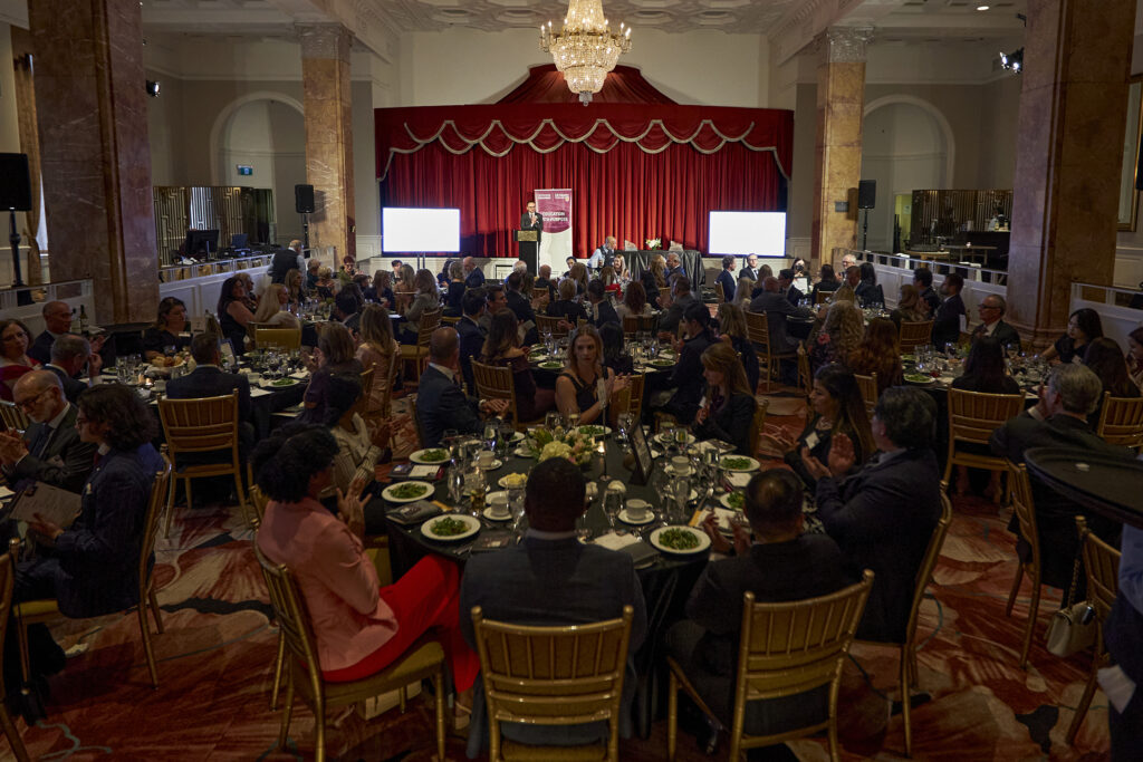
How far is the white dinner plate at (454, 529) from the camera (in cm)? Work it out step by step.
Edges: (420, 527), (480, 527)
Actual size ≈ 22.4 cm
Size in pixels = 480 - 420 = 60 px
Focal length ≈ 880 px
Distance from the camera = focal length × actual size / size in pixels = 880 × 22.4 / 60 = 328.5 cm
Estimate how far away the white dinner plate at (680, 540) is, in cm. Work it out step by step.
Edges: (649, 540), (710, 540)
Actual size ≈ 21.7 cm
Size in pixels = 710 - 649 = 61 px
Distance from the camera = focal length × actual size / size in pixels = 880 × 21.7 / 61 = 313.0 cm
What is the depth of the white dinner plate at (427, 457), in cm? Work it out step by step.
Edges: (409, 458), (450, 455)
Actual size ≈ 20.0 cm
Size in pixels = √((450 - 409)² + (458 - 455)²) = 41 px
Distance from the camera = focal length × actual size / size in pixels = 880 × 20.0 / 41 = 429.3 cm
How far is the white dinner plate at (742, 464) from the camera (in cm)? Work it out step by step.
Edges: (718, 462), (760, 464)
Actual size ≈ 18.9 cm
Size in pixels = √((760 - 718)² + (464 - 462)²) = 42 px
Distance from the camera = focal length × actual size / size in pixels = 880 × 18.9 / 42 = 396.0 cm
